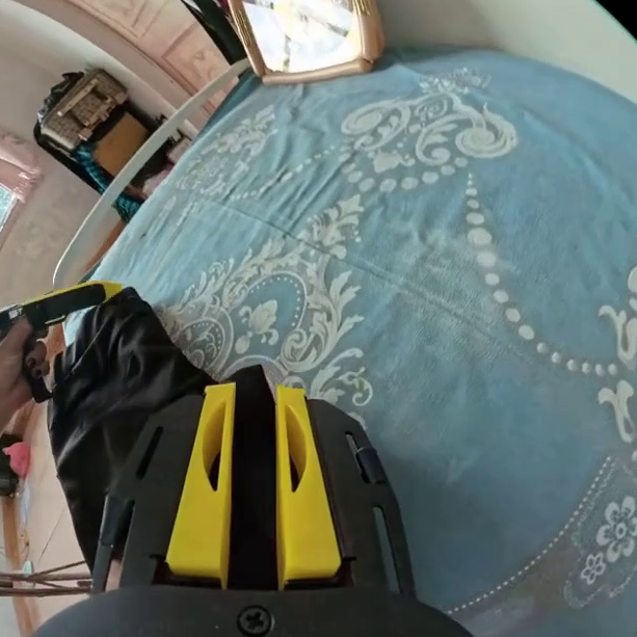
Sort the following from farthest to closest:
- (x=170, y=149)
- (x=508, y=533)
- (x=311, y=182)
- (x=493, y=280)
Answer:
(x=170, y=149) > (x=311, y=182) > (x=493, y=280) > (x=508, y=533)

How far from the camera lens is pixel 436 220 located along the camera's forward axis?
316mm

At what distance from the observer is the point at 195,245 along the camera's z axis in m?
0.522

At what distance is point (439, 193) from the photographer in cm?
33.4

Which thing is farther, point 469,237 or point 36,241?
point 36,241

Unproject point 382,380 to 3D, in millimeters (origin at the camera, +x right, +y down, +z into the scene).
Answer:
(58, 53, 256)

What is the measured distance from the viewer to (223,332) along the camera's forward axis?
0.376 meters

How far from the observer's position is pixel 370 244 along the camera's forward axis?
1.111 feet

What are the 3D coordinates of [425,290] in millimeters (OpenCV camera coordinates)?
(103, -30, 282)

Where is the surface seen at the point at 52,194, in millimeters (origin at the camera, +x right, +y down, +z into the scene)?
(-2533, -1497, 2132)

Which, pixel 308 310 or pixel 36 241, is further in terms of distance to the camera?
pixel 36 241

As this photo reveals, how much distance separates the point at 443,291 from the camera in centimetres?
27.4

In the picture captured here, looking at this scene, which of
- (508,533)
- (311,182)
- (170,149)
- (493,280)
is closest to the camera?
(508,533)

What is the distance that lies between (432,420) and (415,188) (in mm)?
275

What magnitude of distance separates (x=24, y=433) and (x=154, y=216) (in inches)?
170.74

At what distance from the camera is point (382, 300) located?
0.297 m

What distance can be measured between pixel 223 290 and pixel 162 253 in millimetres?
281

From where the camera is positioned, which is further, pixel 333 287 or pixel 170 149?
pixel 170 149

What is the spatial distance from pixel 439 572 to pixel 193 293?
18.73 inches

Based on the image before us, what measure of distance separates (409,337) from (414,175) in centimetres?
23.0

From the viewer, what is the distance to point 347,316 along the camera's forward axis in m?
0.305

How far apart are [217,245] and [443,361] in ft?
1.307

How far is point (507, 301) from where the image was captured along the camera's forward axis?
0.797ft
